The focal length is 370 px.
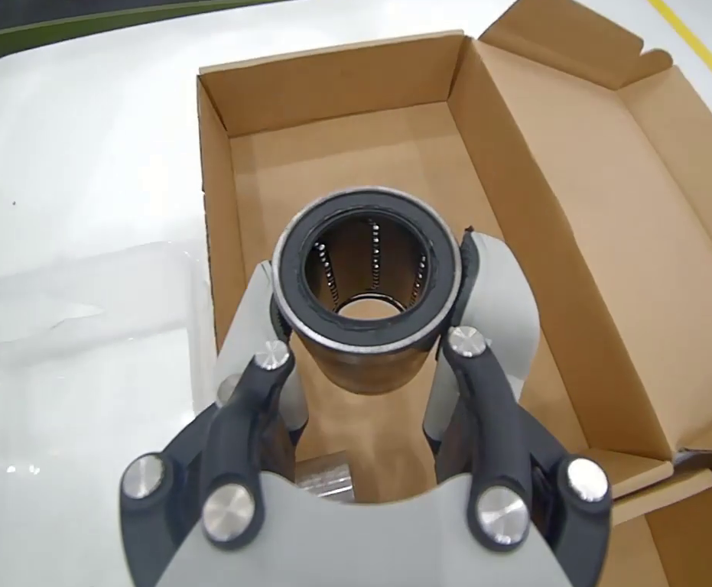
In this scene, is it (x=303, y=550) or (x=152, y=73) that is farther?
(x=152, y=73)

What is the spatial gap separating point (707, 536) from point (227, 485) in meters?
0.25

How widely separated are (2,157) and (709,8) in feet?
7.08

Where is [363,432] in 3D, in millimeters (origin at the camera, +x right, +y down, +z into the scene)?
(5, 86, 237)

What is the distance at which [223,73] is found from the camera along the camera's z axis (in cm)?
25.2

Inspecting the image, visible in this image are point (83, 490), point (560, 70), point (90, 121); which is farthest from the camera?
point (90, 121)

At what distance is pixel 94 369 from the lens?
0.853 feet

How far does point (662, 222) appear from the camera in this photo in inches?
9.71

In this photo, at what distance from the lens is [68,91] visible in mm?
338

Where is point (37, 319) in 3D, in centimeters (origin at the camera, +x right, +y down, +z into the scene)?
(-20.2, 1.6, 24.0)

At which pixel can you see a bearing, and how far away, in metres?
(365,329), 0.100 metres

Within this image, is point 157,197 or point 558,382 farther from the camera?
point 157,197

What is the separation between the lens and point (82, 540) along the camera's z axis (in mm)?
229

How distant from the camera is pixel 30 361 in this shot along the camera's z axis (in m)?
0.26

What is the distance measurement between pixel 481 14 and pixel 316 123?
0.23 metres

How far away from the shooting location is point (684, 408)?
0.17 meters

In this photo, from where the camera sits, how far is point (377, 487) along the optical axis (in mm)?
226

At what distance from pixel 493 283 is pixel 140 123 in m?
0.35
